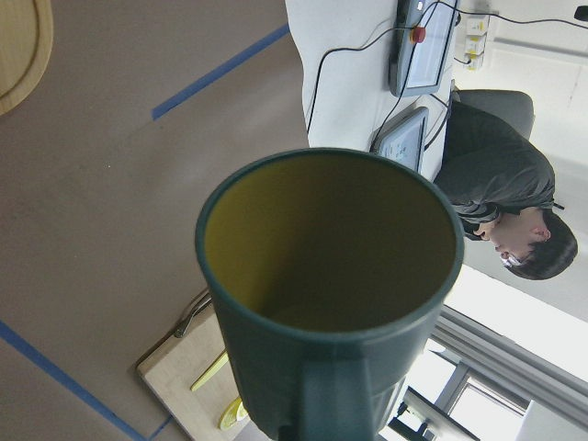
Am I right that the spot at pixel (492, 100) is closer to the camera than the spot at pixel (430, 250), or not? Answer yes or no.

No

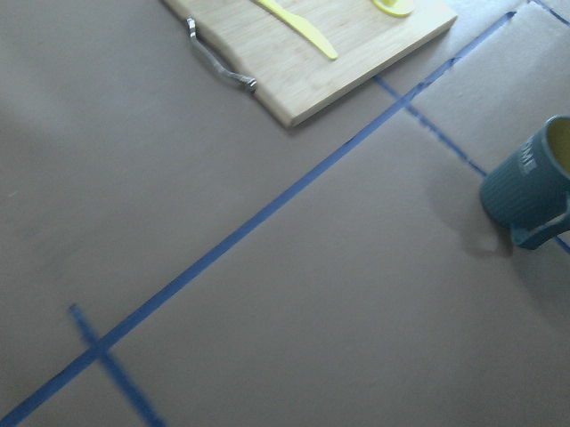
Am I right that the spot at pixel (130, 30) is closer to the camera than the spot at pixel (81, 334), or not? Answer yes or no.

No

